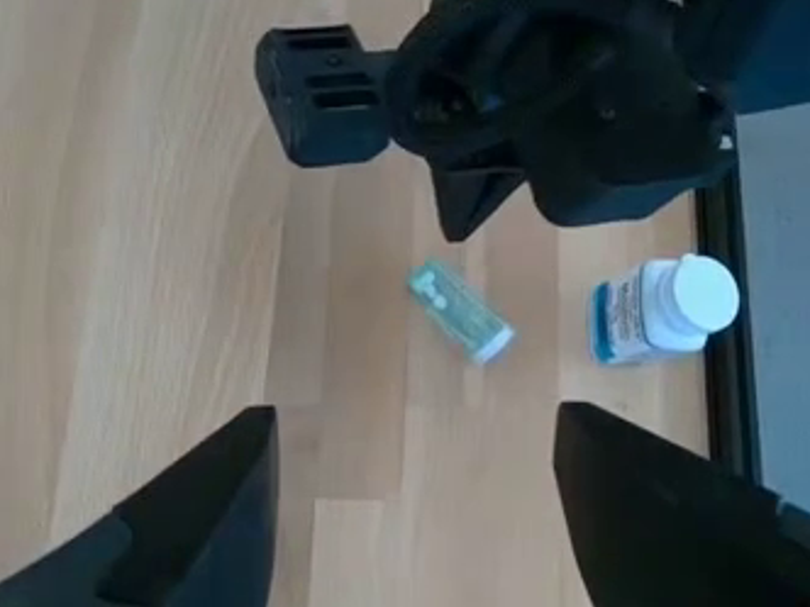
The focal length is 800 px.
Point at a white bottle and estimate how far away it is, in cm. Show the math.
Pixel: (657, 310)
Edge pixels: (590, 321), (737, 294)
Apparent size = sqrt((737 - 590)^2 + (321 - 294)^2) = 149 px
Actual size: about 8.4 cm
Distance from the camera = focal length * actual size / apparent size = 800 * 8.4 / 149 = 45.1 cm
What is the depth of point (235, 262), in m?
0.387
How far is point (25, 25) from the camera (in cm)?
38.9
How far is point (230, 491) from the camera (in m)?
0.078
